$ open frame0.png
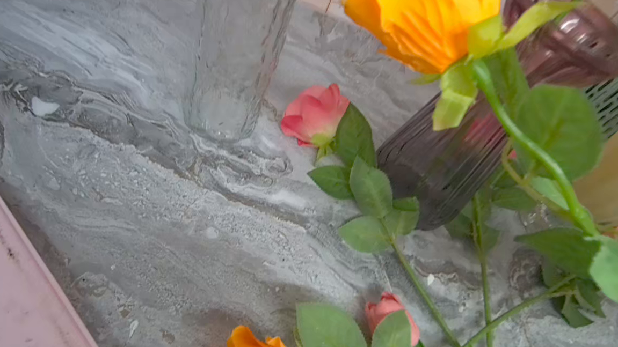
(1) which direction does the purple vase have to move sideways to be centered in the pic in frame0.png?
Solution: left
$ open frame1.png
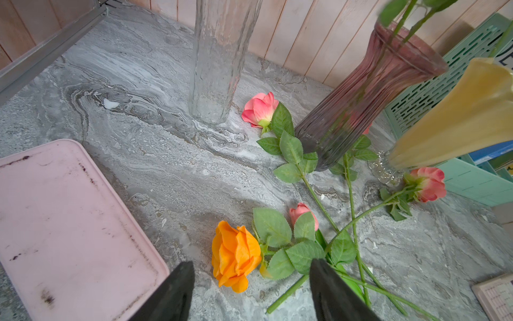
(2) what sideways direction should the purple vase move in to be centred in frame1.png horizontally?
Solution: left
